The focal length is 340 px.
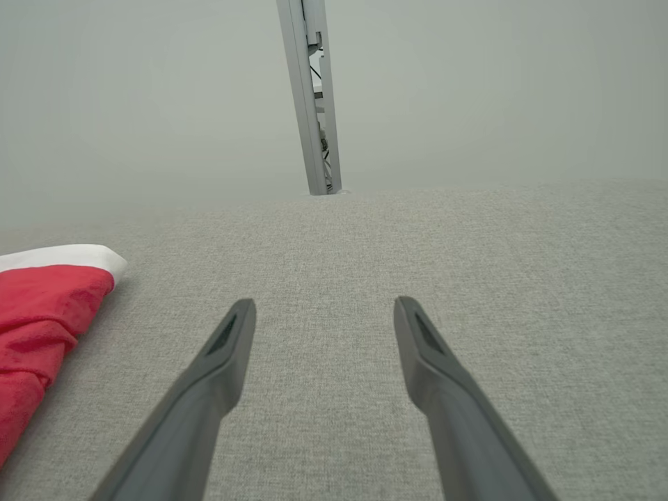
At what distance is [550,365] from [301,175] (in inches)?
22.39

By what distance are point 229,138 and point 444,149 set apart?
1.289 ft

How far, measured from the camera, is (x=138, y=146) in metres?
0.652

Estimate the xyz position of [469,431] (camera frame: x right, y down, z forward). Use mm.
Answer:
(26, 34, 64)

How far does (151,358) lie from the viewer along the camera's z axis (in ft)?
0.646

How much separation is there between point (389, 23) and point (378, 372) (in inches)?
21.92

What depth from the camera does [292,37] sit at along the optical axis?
22.21 inches

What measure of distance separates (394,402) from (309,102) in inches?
22.16

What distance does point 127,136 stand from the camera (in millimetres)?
641

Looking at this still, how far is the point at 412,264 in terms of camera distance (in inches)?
9.95

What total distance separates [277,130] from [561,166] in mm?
515

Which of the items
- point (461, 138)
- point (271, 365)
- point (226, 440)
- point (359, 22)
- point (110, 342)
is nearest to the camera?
point (226, 440)

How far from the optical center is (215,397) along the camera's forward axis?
0.240 ft

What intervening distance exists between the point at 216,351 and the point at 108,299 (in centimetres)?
21.9

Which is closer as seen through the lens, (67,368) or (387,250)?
(67,368)

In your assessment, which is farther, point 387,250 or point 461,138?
point 461,138

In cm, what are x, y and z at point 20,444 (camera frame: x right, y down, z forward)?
(-16.1, 9.9, 15.7)

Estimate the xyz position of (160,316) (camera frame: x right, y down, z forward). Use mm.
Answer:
(-119, 45, 228)

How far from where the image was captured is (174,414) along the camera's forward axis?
0.064 meters

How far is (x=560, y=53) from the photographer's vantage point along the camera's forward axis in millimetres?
553

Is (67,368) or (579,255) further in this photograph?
(579,255)

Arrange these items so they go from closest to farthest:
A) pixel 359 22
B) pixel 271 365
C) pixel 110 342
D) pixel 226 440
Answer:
pixel 226 440, pixel 271 365, pixel 110 342, pixel 359 22

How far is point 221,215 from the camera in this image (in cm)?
37.4
